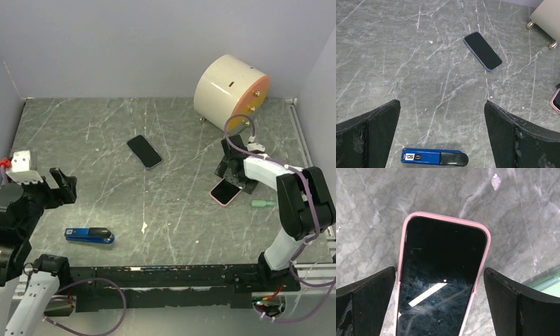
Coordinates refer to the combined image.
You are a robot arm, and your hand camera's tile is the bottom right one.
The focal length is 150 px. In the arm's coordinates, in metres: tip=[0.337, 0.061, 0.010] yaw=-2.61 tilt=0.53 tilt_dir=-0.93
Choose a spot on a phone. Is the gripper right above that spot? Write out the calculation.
Phone: at (442, 273)
Where the gripper would land: (439, 270)
Gap right in the picture ≈ 0.004 m
Gap up in the picture ≈ -0.001 m
Picture right, in the arm's axes = (cos(yaw), sin(yaw)) = (cos(-2.61), sin(-2.61)) = (-0.862, -0.507)
Picture up, in the arm's axes = (-sin(yaw), cos(yaw)) = (0.507, -0.862)
Move = gap right × picture right + gap up × picture up = 0.004 × (-0.862, -0.507) + (-0.001) × (0.507, -0.862) = (-0.004, -0.001) m
Target = tip + move = (0.337, 0.061) + (-0.004, -0.001) = (0.333, 0.060) m
Length of the move = √((-0.004)² + (-0.001)²) = 0.004 m
Lined up (within 0.02 m)? 0.004 < 0.02, so yes
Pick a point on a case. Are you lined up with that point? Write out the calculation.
Case: at (400, 259)
Where the gripper would land: (439, 270)
Gap right in the picture ≈ -0.035 m
Gap up in the picture ≈ 0.013 m
Picture right, in the arm's axes = (cos(yaw), sin(yaw)) = (cos(-2.61), sin(-2.61)) = (-0.862, -0.507)
Picture up, in the arm's axes = (-sin(yaw), cos(yaw)) = (0.507, -0.862)
Move = gap right × picture right + gap up × picture up = -0.035 × (-0.862, -0.507) + 0.013 × (0.507, -0.862) = (0.037, 0.007) m
Target = tip + move = (0.337, 0.061) + (0.037, 0.007) = (0.374, 0.068) m
Length of the move = √(0.037² + 0.007²) = 0.038 m
Lined up (within 0.02 m)? 0.038 ≥ 0.02, so no
